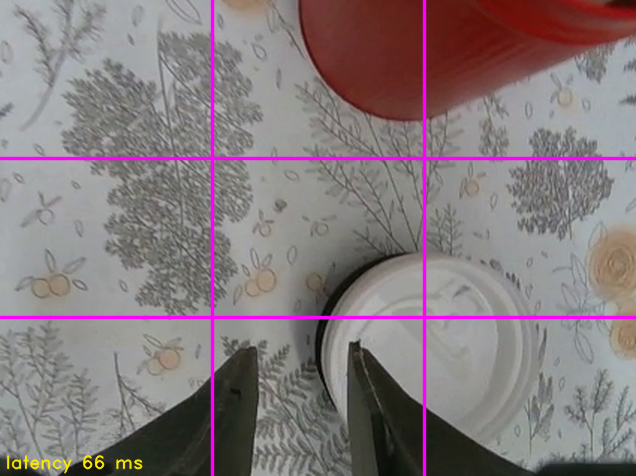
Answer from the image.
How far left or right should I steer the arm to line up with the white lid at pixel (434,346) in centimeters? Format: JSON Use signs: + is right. {"right_cm": 5.9}
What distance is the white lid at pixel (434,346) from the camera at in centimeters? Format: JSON {"value_cm": 26.8}
